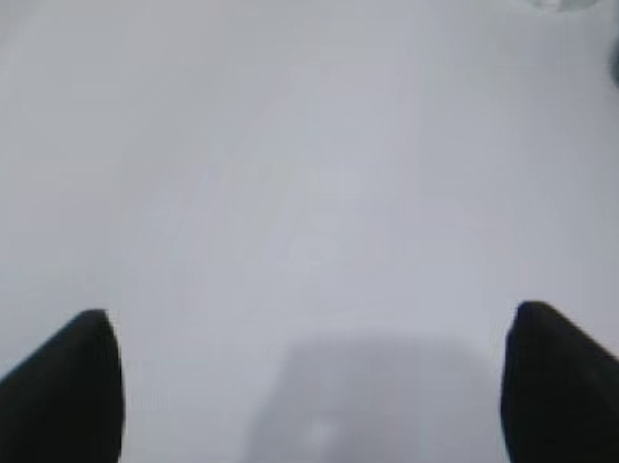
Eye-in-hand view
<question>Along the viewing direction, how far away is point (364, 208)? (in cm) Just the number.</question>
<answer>36.0</answer>
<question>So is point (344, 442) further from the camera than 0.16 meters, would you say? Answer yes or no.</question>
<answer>yes</answer>
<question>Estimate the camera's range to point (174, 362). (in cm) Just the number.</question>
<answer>33.1</answer>
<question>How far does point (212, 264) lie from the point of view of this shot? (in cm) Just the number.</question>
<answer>35.1</answer>
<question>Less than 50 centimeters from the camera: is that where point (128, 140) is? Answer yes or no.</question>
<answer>yes</answer>
